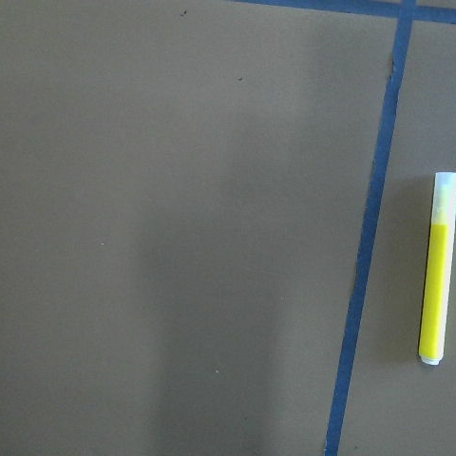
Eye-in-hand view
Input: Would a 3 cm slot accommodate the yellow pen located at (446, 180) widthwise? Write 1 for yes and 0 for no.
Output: 1
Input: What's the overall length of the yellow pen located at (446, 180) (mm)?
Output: That's around 133 mm.
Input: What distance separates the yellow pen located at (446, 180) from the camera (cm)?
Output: The camera is 29.8 cm from the yellow pen located at (446, 180).
